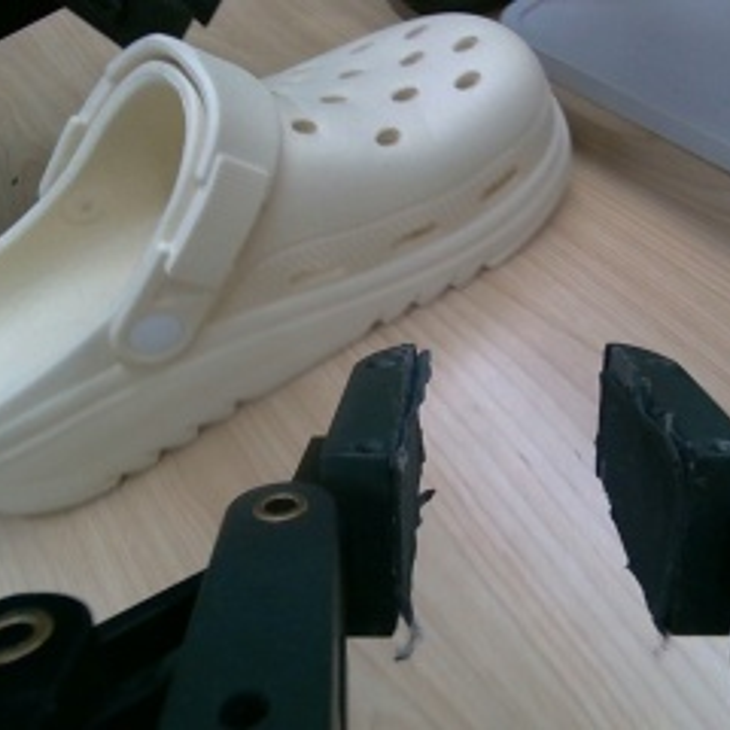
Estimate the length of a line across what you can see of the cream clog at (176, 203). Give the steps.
Real size: about 11.7 cm
Endpoints: (104, 79), (280, 382)
Size in the image = sqrt((280 - 104)^2 + (382 - 79)^2) = 350 px
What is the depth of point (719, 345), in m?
0.226
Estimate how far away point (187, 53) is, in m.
0.190
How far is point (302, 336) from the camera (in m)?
0.233
